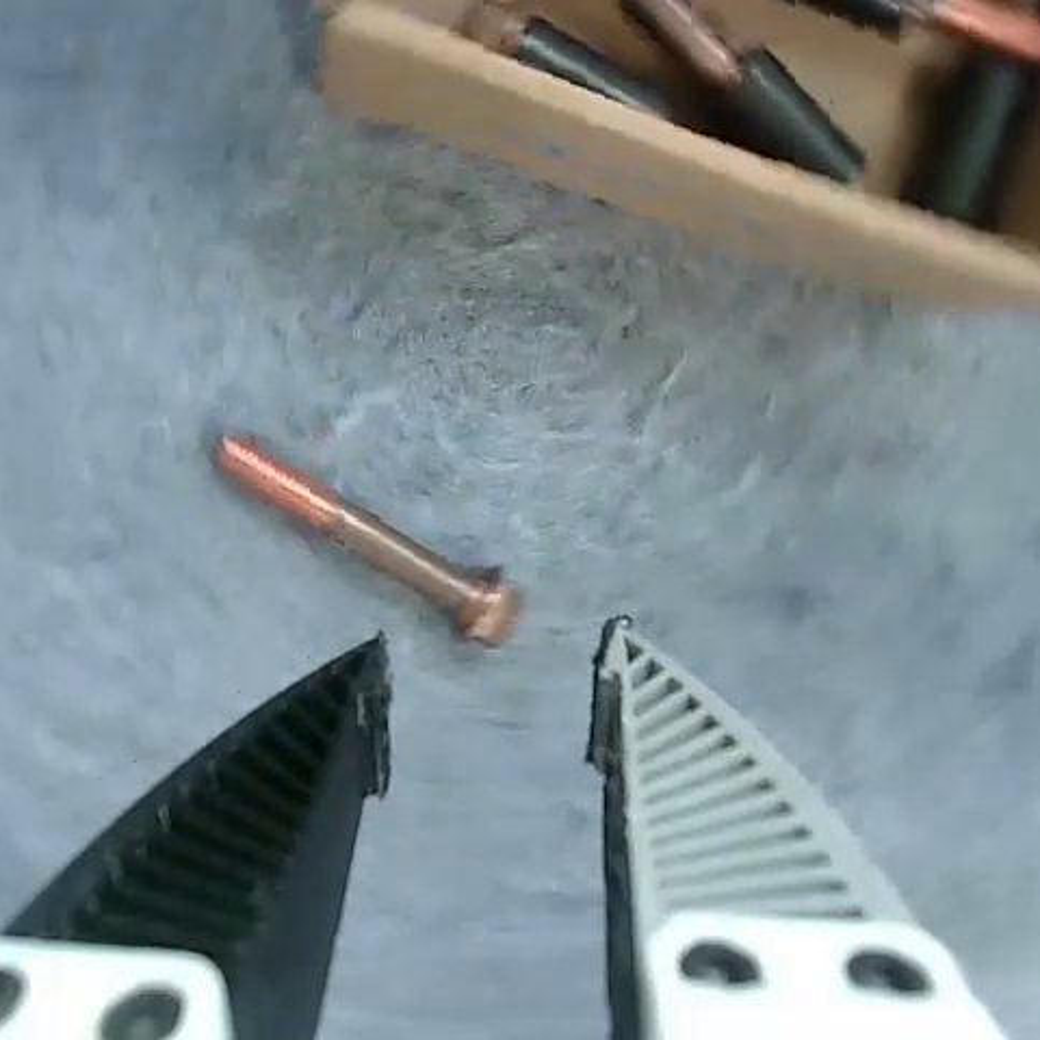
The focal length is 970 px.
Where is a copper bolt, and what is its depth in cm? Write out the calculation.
Location: (484, 605)
Edge pixels: (230, 434), (515, 624)
Apparent span = sqrt((515 - 230)**2 + (624 - 434)**2) = 343 px
Real span ~ 7.8 cm
Depth = focal length * real span / apparent span = 970 * 7.8 / 343 = 22.1 cm
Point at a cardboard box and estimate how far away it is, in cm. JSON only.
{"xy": [401, 66], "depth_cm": 16.8}
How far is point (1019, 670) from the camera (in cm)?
24.5
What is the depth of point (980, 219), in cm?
21.8
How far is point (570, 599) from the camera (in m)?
0.231
